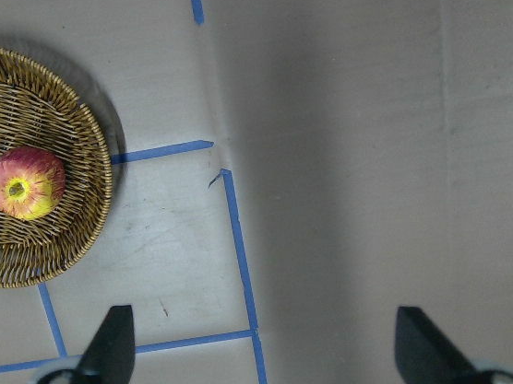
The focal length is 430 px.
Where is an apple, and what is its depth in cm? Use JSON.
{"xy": [26, 180], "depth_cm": 39.9}
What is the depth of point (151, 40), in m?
0.429
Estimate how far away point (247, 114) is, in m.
0.447
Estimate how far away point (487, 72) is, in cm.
43.6
